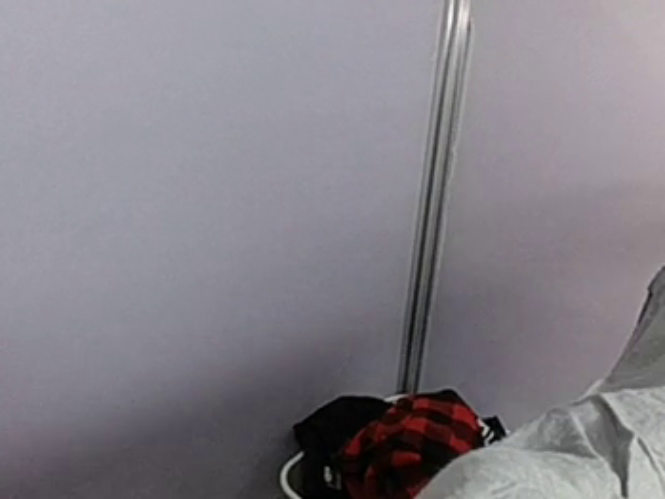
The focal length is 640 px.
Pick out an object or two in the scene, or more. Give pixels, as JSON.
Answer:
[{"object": "grey cloth", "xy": [597, 469]}]

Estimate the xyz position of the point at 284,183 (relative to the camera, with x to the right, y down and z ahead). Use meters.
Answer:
(-0.059, -0.080, 0.783)

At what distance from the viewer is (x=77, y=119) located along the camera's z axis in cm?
55.7

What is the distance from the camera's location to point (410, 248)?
103.2 centimetres

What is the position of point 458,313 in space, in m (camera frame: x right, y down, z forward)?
(0.207, 0.106, 1.042)

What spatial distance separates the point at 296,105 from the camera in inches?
29.95

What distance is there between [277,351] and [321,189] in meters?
0.22

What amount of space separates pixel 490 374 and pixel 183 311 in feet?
1.78

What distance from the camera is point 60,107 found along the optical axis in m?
0.54

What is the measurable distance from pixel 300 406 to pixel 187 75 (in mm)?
508

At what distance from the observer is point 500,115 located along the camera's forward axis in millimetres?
919

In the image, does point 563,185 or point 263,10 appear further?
point 563,185

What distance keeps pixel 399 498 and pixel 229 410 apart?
245mm

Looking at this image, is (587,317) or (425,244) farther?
(425,244)

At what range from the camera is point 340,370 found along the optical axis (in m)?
0.98

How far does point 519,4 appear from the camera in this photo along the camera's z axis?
2.824ft

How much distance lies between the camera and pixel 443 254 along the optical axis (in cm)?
104.0

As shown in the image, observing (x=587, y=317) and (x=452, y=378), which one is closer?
(x=587, y=317)
